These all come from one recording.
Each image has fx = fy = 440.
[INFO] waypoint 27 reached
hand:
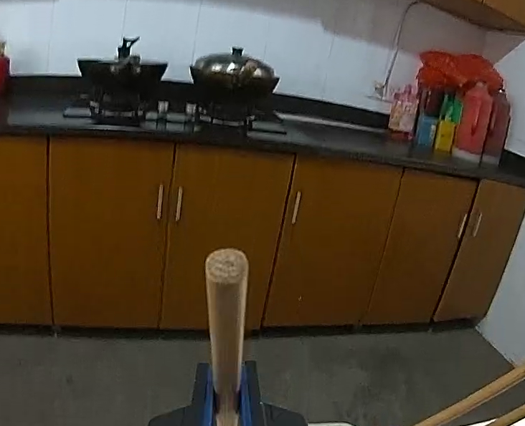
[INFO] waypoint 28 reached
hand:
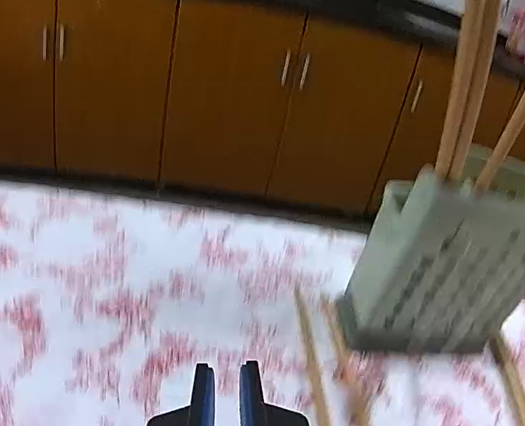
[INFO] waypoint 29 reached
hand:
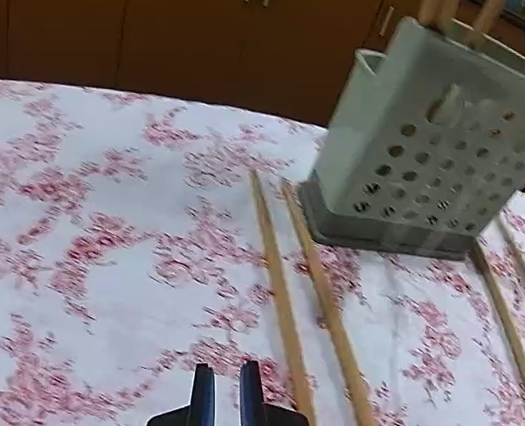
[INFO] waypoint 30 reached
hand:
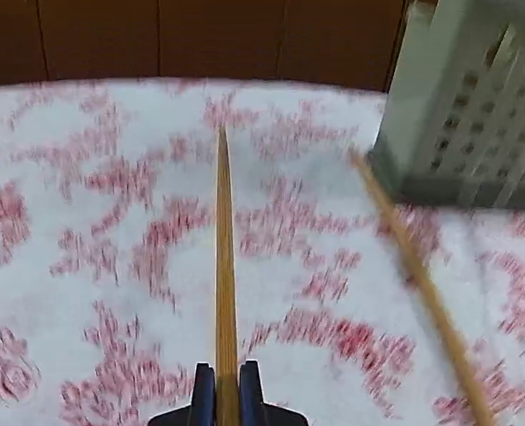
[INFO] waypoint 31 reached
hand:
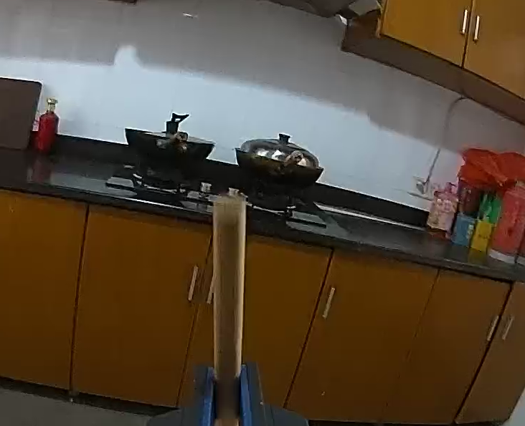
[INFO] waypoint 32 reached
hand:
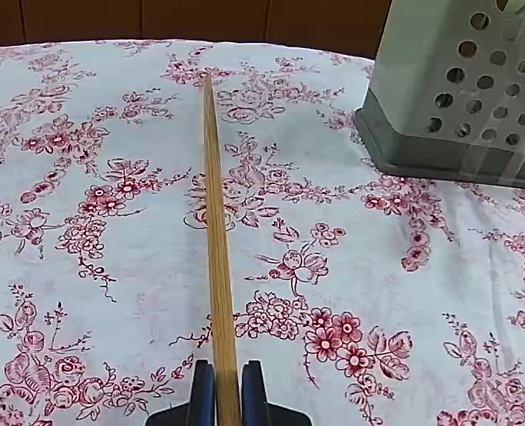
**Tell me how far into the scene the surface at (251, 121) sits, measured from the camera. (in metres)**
~0.23 meters

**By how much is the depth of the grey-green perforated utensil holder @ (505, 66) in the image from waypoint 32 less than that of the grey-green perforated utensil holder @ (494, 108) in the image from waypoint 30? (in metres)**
0.04 meters

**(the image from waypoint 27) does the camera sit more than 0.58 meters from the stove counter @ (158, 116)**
yep

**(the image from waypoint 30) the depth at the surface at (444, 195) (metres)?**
~0.26 meters

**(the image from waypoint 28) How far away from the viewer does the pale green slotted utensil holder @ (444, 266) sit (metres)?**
~0.26 meters

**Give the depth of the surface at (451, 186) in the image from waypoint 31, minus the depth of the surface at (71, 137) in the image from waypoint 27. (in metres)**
0.79 meters

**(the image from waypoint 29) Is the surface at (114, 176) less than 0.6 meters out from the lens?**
yep

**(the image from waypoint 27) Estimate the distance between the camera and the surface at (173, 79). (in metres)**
~1.76 meters

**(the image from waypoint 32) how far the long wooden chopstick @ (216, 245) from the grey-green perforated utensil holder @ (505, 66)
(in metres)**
~0.16 meters

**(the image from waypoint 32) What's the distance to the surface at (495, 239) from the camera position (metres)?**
~0.20 meters

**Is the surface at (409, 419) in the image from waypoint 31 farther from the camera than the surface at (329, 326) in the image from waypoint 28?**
yep

